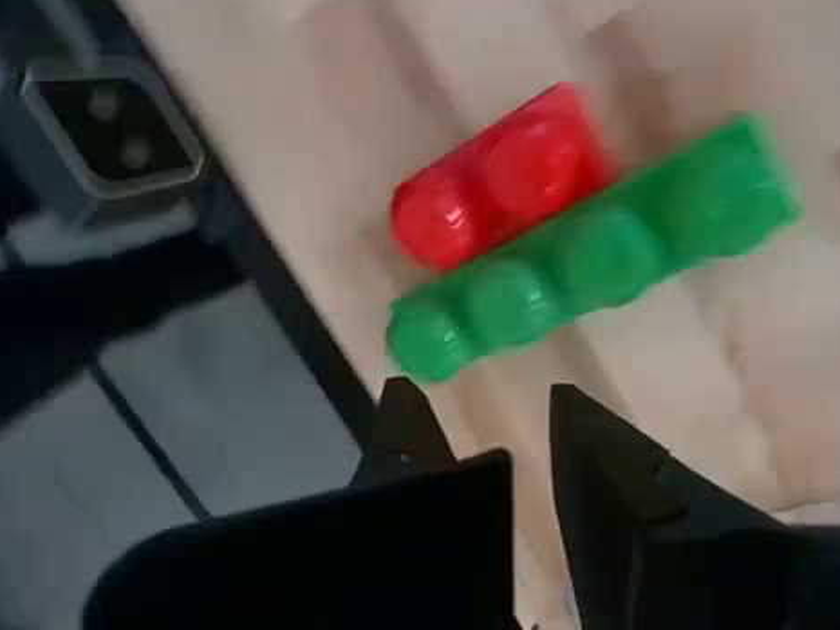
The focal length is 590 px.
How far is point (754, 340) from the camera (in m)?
0.184
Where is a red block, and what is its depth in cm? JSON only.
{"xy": [497, 170], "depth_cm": 15.3}
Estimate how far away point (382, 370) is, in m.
0.235
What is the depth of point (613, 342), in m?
0.198
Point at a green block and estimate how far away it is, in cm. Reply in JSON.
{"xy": [597, 251], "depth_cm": 15.4}
